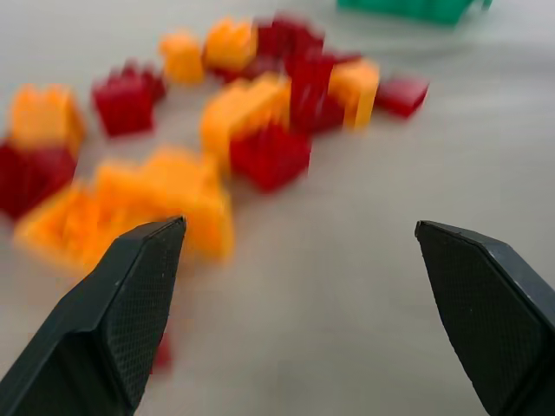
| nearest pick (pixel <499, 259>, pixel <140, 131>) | pixel <499, 259> |
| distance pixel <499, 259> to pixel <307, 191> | 110 mm |
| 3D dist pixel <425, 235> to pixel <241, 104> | 122 mm |
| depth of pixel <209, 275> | 133 mm |
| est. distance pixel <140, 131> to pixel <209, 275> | 125 mm |
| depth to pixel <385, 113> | 228 mm |
